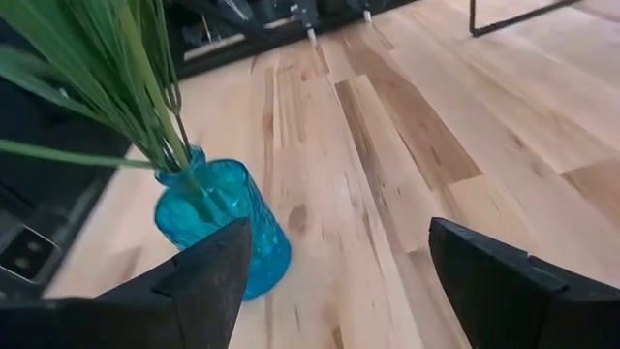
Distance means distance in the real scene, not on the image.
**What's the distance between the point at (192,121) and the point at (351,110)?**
253 mm

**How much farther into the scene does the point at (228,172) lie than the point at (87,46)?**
65 mm

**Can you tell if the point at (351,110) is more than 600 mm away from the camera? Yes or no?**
no

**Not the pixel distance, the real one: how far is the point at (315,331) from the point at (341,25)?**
545 mm

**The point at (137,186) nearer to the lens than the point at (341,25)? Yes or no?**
yes

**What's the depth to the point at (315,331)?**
194 mm

